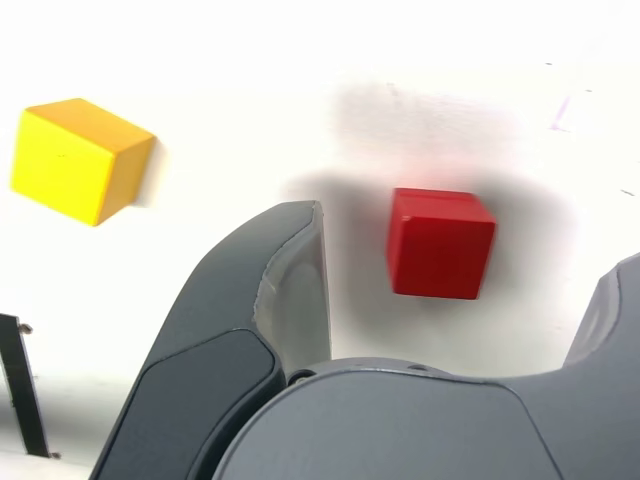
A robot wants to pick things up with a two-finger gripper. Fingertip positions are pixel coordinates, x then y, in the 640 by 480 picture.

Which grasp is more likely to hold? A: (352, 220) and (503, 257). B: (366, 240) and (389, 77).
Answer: A

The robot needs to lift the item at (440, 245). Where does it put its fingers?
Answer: [[343, 221], [515, 243]]

